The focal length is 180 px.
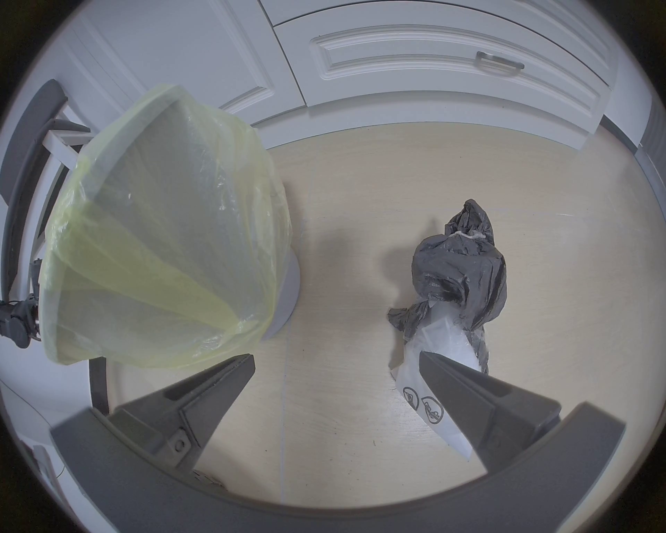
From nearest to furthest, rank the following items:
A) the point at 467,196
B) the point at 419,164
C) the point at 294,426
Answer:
the point at 294,426 < the point at 467,196 < the point at 419,164

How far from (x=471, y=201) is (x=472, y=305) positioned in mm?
110

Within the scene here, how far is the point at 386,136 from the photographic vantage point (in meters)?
0.323

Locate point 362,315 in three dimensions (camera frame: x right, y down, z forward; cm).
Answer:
(3.8, 6.1, 22.0)

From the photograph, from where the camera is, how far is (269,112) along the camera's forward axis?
1.028ft

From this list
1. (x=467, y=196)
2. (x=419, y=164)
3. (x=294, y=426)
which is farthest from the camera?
(x=419, y=164)

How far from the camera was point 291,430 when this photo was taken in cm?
18.2

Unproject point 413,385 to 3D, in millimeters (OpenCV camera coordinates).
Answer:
(73, 107, 136)

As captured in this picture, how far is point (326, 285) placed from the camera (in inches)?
9.76

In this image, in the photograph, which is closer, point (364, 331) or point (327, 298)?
point (364, 331)

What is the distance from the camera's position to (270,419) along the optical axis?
194 mm

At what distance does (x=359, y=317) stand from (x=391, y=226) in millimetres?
137

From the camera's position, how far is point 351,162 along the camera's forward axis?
0.319 m

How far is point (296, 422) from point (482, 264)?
0.874ft

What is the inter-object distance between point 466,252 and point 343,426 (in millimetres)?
227

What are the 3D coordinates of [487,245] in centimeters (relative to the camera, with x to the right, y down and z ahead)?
(12.5, -1.7, 11.7)

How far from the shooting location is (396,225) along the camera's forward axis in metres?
0.250

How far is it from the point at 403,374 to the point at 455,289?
0.101m

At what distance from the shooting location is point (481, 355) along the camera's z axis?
0.378 ft

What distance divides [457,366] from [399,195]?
26.0 centimetres

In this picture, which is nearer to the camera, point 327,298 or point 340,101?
point 327,298

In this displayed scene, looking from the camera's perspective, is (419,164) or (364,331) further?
(419,164)

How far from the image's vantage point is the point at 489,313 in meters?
0.108
